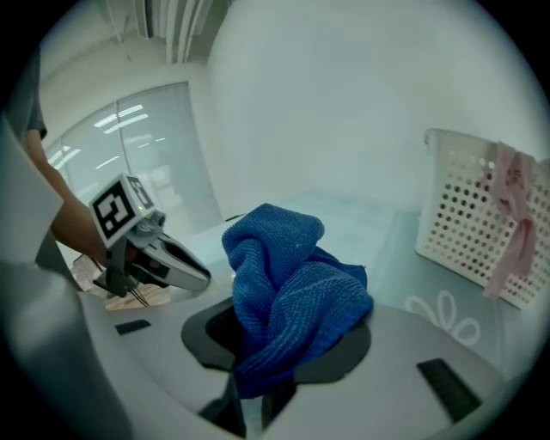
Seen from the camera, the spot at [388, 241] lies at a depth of 9.2 inches.
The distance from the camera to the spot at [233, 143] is 43.5 inches.
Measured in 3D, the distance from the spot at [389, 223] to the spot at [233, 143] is 51.4 inches.
